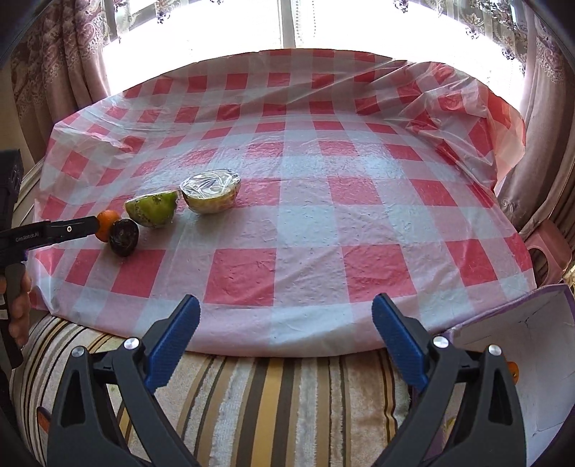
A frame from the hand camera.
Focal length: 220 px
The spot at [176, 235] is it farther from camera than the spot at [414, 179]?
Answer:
no
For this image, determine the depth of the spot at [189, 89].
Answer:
47.0 cm.
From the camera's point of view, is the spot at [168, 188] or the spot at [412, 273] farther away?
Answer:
The spot at [168, 188] is deeper.
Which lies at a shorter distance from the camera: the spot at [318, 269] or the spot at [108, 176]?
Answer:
The nearer one is the spot at [318, 269].
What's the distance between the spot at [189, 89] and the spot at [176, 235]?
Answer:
The distance is about 50.3 cm.
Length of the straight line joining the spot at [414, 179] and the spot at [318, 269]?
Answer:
I get 19.7 cm.
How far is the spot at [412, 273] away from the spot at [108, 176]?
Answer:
I'd say 54.6 cm.
